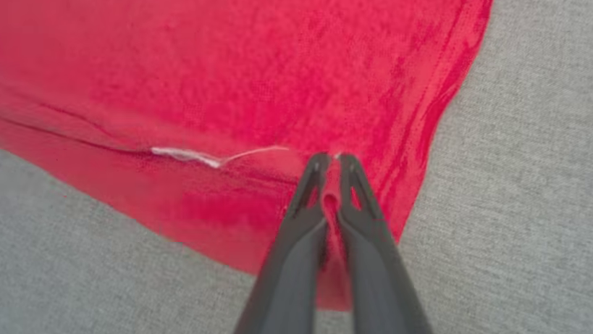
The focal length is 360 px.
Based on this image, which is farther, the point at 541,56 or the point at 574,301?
the point at 541,56

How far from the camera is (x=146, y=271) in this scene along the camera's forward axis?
0.593 ft

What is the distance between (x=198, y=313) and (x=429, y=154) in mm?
127

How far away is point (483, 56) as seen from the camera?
0.17 metres

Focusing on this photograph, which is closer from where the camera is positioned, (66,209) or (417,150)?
(417,150)

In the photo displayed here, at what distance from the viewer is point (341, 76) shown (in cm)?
17.3

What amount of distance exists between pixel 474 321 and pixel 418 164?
65 mm

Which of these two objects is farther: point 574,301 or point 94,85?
point 94,85

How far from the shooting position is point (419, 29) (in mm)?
170

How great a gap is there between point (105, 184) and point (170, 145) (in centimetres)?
4.2

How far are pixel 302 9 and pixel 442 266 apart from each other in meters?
0.15

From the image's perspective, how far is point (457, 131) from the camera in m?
0.16

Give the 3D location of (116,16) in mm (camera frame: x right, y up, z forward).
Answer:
(-112, 94, 218)

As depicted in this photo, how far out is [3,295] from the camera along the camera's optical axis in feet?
0.66

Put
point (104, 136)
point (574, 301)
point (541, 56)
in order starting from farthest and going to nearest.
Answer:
point (104, 136) > point (541, 56) > point (574, 301)

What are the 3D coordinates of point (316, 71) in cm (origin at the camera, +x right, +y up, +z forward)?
(1.0, 4.9, 17.7)

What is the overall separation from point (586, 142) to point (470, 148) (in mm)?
50

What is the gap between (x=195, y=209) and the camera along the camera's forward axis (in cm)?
17.3

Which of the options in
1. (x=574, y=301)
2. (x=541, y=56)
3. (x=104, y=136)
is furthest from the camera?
(x=104, y=136)

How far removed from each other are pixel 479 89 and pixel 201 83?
14.2 centimetres

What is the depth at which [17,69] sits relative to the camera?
0.23 meters

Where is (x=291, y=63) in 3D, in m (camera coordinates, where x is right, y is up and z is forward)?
(-0.003, 0.054, 0.182)

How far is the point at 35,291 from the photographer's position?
0.646 feet
